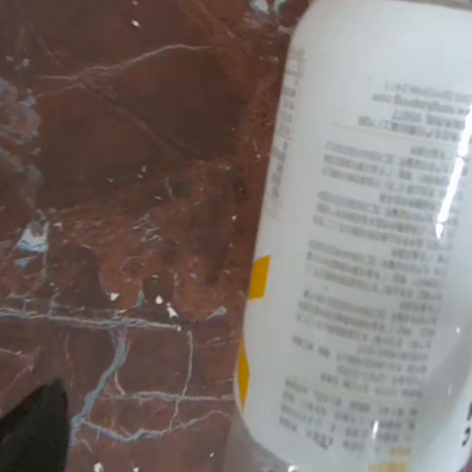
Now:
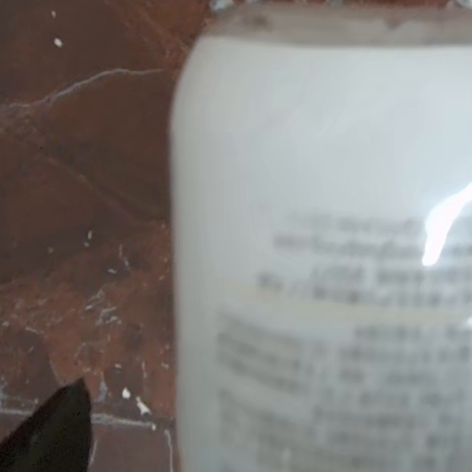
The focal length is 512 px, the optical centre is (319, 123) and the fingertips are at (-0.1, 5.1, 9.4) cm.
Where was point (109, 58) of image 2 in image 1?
[173, 36]
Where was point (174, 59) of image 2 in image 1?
[222, 38]
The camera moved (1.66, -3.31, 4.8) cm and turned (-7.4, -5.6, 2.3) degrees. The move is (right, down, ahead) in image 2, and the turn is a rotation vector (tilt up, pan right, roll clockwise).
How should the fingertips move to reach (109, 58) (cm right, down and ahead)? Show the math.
In image 1: (173, 36)
Lens distortion: small
With the camera's turn undone = (173, 36) rotated by (7.4, 5.6, -2.3) degrees = (218, -26)
Disparity in x = 218 - 109 = 109 px
Pixels from centre = 218 - 319 = -101 px
Depth = (focal length * move right - pixels from centre * move ahead) / disparity = (512 * 1.66 - (-101) * 4.8) / 109 = (849.92 - (-484.8)) / 109 = 1334.72 / 109 = 12.2 cm
Right of the camera = (x - centre x) * depth / focal length = (109 - 319) * 12.2 / 512 = -5.0 cm
Down from the camera = (y - centre y) * depth / focal length = (58 - 123) * 12.2 / 512 = -1.5 cm
From the fingertips = (right, down, depth) - fingertips = (-5.0, -1.5, 12.2) - (-0.1, 5.1, 9.4) = (-4.9, -6.6, 2.8) cm
Between the fingers? no
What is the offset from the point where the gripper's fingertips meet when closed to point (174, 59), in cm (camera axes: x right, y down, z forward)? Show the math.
In image 1: (222, 38)
Lens distortion: small
With the camera's turn undone = (222, 38) rotated by (7.4, 5.6, -2.3) degrees = (266, -27)
Disparity in x = 266 - 174 = 92 px
Pixels from centre = 266 - 319 = -53 px
Depth = (focal length * move right - pixels from centre * move ahead) / disparity = (512 * 1.66 - (-53) * 4.8) / 92 = (849.92 - (-254.4)) / 92 = 1104.32 / 92 = 12.0 cm
Right of the camera = (x - centre x) * depth / focal length = (174 - 319) * 12.0 / 512 = -3.4 cm
Down from the camera = (y - centre y) * depth / focal length = (59 - 123) * 12.0 / 512 = -1.5 cm
From the fingertips = (right, down, depth) - fingertips = (-3.4, -1.5, 12.0) - (-0.1, 5.1, 9.4) = (-3.3, -6.6, 2.6) cm
Between the fingers? no
